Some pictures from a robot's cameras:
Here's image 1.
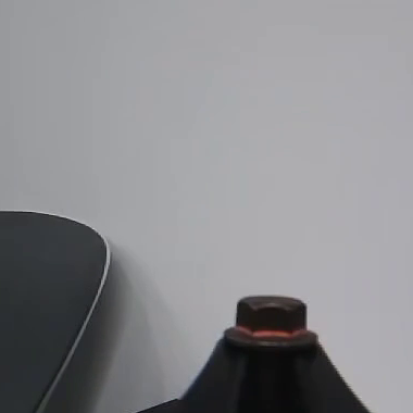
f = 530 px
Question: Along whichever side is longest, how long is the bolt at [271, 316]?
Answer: 1.5 centimeters

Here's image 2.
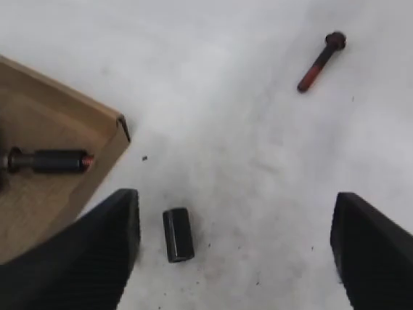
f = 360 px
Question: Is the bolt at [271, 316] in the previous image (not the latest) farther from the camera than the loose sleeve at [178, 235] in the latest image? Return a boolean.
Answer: False

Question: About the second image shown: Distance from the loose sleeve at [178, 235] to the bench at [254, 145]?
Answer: 9.4 centimeters

